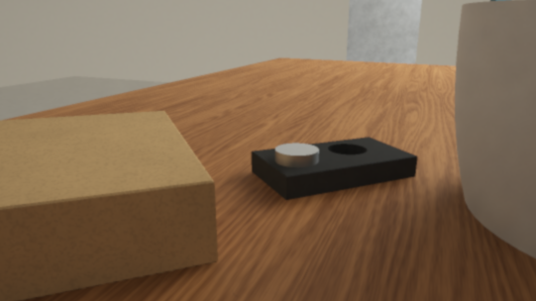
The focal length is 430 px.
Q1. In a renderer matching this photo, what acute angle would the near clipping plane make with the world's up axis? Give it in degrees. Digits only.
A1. 17

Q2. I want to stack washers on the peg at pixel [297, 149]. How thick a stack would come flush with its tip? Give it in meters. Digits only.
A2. 0.008

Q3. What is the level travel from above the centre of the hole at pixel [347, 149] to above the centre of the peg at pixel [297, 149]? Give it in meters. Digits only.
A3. 0.047

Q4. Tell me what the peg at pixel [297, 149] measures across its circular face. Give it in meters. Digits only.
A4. 0.029

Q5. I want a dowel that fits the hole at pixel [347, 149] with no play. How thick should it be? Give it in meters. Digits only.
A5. 0.029

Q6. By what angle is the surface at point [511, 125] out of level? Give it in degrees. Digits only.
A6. 82

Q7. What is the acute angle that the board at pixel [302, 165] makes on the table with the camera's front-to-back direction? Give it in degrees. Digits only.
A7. 67

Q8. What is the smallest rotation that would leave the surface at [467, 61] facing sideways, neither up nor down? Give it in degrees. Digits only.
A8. 3

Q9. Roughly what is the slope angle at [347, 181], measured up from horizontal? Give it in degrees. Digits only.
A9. 90

